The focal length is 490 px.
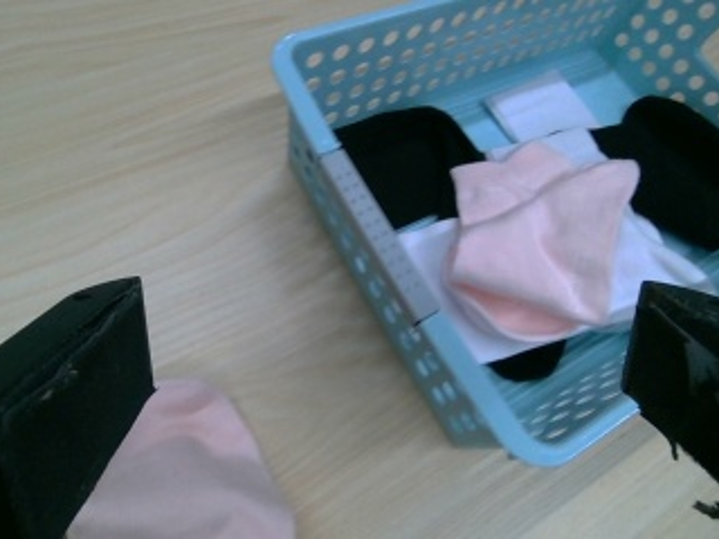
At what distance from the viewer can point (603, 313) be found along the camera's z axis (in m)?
0.239

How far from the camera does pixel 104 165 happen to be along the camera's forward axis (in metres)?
0.272

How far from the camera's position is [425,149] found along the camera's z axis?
30.4 centimetres

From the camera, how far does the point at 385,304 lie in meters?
0.243

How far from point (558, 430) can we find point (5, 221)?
285 mm

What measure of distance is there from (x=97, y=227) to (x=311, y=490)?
0.176 meters

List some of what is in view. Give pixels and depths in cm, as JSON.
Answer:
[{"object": "loose sock", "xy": [192, 477], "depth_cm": 21.9}, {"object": "basket", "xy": [374, 230], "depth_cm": 19.1}]

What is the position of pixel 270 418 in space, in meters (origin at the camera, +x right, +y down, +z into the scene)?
(-0.044, 0.073, 0.236)

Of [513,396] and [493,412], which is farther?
[513,396]

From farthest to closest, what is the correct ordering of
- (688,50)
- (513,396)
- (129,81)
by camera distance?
(688,50) > (129,81) > (513,396)

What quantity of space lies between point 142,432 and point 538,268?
0.205 m

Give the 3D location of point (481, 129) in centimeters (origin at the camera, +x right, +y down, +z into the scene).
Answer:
(8.2, -9.5, 33.1)

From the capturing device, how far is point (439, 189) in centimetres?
29.4

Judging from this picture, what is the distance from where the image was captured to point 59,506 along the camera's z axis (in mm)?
65

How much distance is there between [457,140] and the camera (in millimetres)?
299

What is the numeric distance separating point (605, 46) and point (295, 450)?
1.199ft

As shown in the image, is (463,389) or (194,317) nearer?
(463,389)

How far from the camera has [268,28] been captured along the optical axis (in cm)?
33.7
